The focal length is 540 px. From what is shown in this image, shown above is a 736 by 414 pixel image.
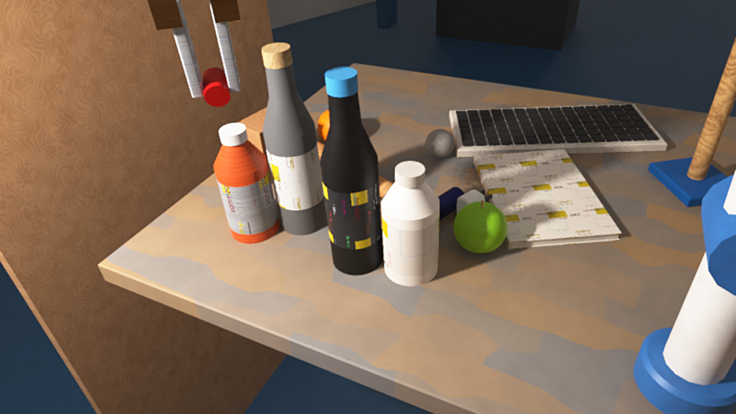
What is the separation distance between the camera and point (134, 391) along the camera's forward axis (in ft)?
3.470

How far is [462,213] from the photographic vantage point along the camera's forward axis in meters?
0.613

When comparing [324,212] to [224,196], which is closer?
[224,196]

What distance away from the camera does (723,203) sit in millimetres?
374

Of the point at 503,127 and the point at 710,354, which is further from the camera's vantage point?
the point at 503,127

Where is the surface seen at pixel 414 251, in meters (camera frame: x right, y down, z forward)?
(0.049, 0.047, 0.563)

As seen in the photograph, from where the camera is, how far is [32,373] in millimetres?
1602

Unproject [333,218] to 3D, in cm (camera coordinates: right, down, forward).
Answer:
(-3.6, 1.2, 57.2)

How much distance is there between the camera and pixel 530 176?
732 millimetres

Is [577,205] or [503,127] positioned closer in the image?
[577,205]

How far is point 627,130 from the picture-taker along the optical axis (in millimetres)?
805

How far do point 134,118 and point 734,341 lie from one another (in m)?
0.875

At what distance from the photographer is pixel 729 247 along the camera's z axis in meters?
0.350

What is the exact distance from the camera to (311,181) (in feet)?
2.088

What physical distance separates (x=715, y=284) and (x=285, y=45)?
1.454 feet

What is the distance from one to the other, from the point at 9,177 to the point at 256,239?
0.374 m

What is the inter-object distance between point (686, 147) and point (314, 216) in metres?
0.557

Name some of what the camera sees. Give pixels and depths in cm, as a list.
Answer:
- cap [215,87]: 46.7 cm
- ball [439,143]: 77.4 cm
- bottle [351,180]: 53.4 cm
